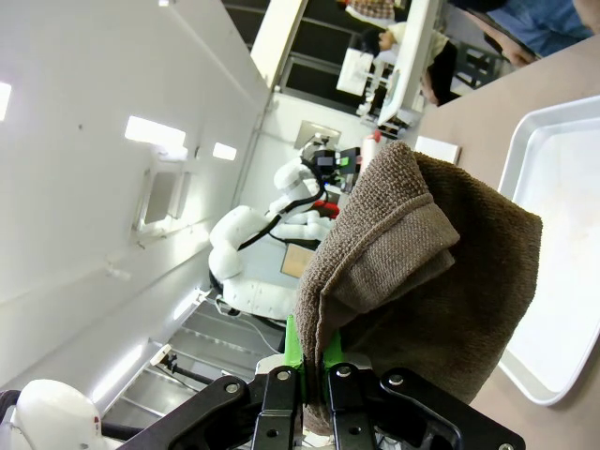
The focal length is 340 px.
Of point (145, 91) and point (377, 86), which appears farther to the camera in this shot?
point (377, 86)

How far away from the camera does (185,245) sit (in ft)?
13.26

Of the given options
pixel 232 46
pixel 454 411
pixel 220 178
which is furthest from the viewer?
pixel 220 178

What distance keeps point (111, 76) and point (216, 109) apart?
1875 mm

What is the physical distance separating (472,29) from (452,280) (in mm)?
3349

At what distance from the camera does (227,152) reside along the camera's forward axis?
4471mm

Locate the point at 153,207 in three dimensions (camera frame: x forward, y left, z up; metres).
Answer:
(3.072, 1.398, 0.220)

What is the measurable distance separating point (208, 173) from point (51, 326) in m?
2.69

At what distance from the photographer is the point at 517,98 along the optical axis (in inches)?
20.68

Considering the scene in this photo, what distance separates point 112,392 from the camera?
2.77m

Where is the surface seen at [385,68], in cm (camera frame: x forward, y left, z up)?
(459.8, -127.2, 239.7)

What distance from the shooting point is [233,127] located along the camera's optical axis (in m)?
4.44

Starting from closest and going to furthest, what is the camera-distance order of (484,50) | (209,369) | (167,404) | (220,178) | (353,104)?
(484,50)
(167,404)
(209,369)
(220,178)
(353,104)

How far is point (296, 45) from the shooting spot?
5371 millimetres

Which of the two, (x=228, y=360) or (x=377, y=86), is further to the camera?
(x=377, y=86)

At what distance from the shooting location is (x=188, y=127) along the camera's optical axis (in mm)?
3246

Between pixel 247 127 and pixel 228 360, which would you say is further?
pixel 247 127

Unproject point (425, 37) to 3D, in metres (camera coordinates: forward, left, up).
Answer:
(1.766, -0.763, 1.174)

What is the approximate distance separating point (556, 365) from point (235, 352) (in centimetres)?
464.9

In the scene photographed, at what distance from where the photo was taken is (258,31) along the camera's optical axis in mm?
5123

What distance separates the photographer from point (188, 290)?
14.868 feet

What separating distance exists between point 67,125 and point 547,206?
224.7 centimetres

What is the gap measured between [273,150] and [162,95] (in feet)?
9.78
